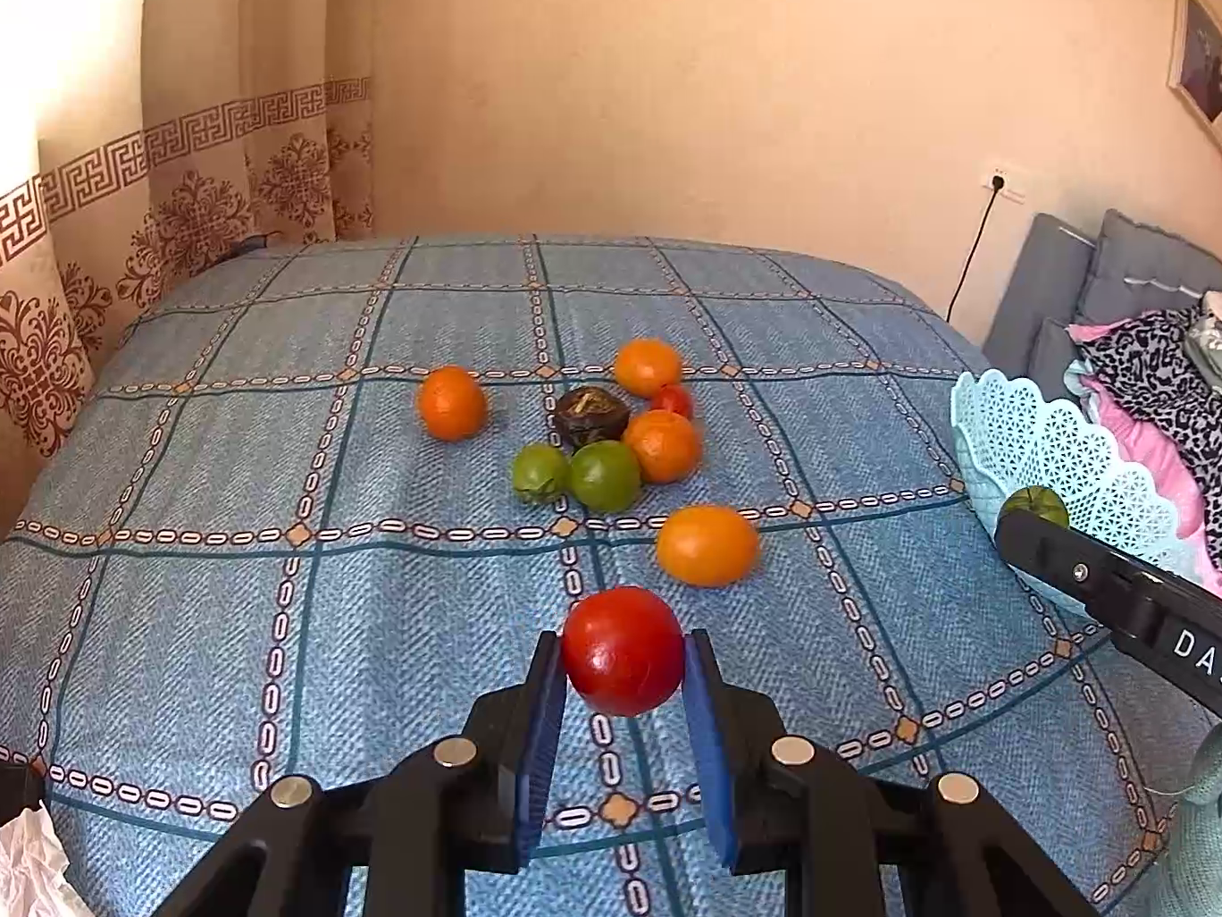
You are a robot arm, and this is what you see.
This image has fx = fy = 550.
Dragging both straight at the camera, does the green tomato located at <606, 467> reach it after the small red tomato located at <621, 636>?
Answer: yes
A caption banner slides in from one edge of the photo. From which edge, top or bottom, must it come to cover the small red tomato located at <621, 636> before the green tomato located at <606, 467>?
Answer: bottom
Would it be correct to say the small red tomato located at <621, 636> sits farther from the lens than the dark wrinkled fruit located at <591, 415>?
Answer: no
